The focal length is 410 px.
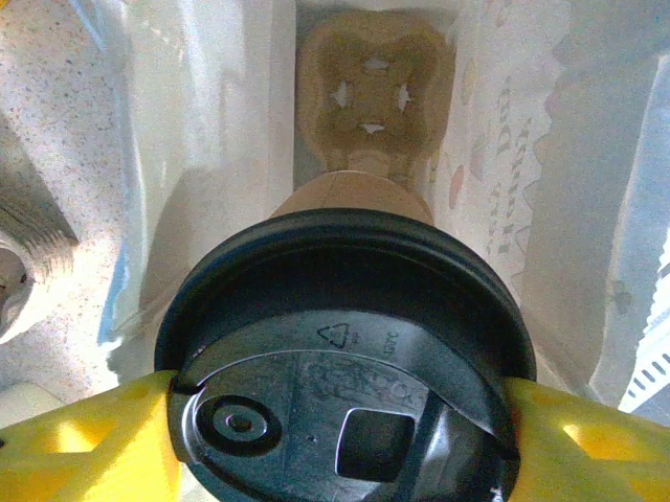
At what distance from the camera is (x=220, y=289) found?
8.3cm

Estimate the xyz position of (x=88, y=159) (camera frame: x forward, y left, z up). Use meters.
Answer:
(0.354, 0.216, 0.080)

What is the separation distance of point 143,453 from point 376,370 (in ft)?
0.144

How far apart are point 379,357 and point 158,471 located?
49 mm

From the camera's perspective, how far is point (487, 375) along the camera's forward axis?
72 millimetres

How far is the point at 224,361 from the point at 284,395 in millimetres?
13

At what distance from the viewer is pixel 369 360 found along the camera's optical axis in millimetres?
71

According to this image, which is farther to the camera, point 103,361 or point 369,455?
point 103,361

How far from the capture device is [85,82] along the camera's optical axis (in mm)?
339

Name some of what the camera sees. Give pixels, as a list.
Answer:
- pulp cup carrier (371, 85)

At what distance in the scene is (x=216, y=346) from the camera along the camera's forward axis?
0.238 ft

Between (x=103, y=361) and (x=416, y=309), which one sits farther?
(x=103, y=361)

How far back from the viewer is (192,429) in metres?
0.084

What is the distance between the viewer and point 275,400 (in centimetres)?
7.8

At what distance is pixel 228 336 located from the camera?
7.1 cm

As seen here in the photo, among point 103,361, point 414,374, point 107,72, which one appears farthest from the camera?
point 103,361

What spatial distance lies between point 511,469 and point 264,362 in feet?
0.174

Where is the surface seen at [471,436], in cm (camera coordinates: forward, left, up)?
(7.6, -2.6, -3.5)
